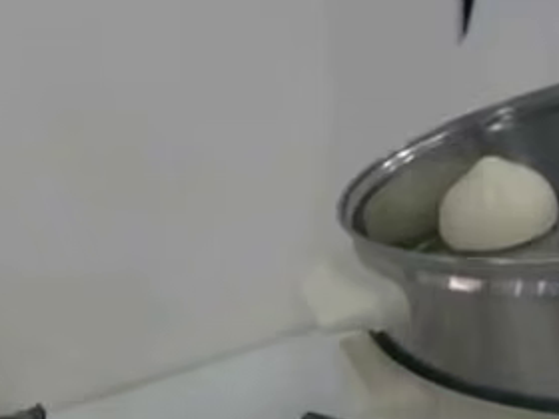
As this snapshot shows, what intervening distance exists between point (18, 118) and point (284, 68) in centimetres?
27.2

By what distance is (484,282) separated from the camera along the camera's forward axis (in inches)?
11.82

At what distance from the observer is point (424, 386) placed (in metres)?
0.359

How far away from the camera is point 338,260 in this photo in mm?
398

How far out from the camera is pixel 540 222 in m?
0.473

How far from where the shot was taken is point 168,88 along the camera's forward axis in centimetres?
65.9

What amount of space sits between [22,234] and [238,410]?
0.963 feet

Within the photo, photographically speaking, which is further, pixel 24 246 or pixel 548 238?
pixel 24 246

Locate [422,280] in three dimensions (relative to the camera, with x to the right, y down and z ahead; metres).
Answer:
(0.065, 0.034, 0.328)

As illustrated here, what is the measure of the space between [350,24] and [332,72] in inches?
1.83

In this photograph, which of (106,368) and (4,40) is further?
(106,368)

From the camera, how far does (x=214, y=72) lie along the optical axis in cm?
66.2

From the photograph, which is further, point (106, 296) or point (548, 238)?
point (106, 296)

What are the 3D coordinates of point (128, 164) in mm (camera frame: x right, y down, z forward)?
(-157, -47, 672)

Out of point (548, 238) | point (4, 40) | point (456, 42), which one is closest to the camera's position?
point (548, 238)

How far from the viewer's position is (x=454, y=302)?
318 millimetres

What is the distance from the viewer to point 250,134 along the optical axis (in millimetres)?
682

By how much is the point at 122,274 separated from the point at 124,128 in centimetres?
15.8

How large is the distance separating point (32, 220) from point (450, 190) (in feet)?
1.377

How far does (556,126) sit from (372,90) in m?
0.221

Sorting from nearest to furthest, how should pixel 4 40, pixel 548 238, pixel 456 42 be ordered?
1. pixel 548 238
2. pixel 4 40
3. pixel 456 42

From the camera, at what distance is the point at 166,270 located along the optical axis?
27.76 inches

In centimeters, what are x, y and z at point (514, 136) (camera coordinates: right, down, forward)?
(15.9, -4.9, 50.1)
